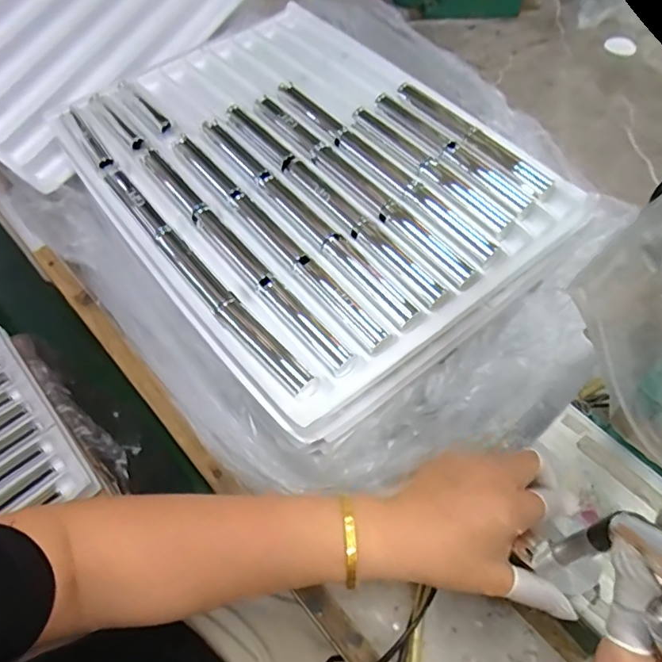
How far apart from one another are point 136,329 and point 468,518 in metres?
0.349

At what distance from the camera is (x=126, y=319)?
0.496 meters

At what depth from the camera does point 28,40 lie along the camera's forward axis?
570 mm

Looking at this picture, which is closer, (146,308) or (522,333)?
(522,333)

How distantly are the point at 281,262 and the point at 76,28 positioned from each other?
0.444 meters

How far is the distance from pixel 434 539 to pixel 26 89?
634 mm

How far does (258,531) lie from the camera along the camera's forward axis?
0.314 m

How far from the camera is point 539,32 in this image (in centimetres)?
81.3

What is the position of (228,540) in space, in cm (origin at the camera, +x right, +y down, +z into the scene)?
(-6.2, 12.8, 30.9)

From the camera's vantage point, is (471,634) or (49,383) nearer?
(471,634)

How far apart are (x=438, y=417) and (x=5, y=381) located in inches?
21.75

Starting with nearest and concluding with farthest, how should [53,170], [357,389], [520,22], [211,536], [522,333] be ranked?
[211,536] < [357,389] < [522,333] < [53,170] < [520,22]

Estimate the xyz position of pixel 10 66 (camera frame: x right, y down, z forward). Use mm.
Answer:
(-354, -292, 570)

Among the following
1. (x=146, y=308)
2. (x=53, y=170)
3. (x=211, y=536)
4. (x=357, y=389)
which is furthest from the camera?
(x=53, y=170)

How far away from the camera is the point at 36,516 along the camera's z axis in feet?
0.993

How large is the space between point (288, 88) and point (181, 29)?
0.261 m

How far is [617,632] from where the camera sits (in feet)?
0.717

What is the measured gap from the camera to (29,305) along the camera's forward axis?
1.460m

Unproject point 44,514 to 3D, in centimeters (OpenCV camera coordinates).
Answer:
(-17.1, 11.0, 30.5)

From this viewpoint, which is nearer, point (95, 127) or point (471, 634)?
point (471, 634)

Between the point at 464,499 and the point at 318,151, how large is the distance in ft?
1.030

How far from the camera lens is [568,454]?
1.277 feet

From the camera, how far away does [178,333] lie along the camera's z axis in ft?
1.531
